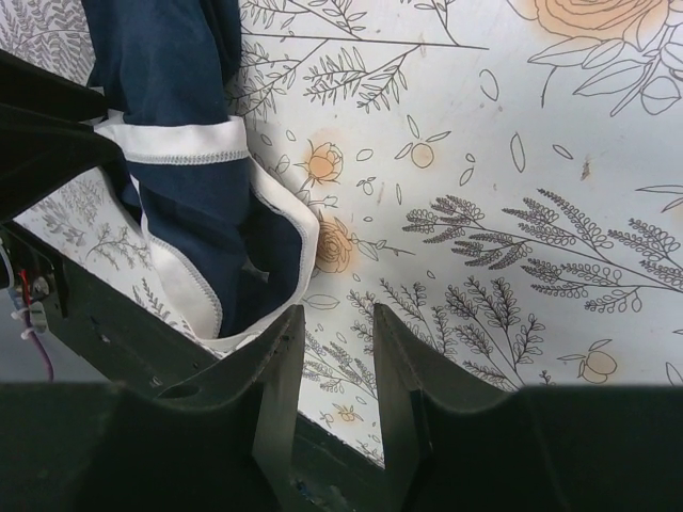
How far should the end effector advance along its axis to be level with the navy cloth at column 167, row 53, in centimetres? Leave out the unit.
9.3
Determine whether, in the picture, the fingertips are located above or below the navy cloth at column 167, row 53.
below
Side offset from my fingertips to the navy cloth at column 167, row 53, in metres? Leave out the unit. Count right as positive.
-0.071
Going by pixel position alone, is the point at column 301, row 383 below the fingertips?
yes
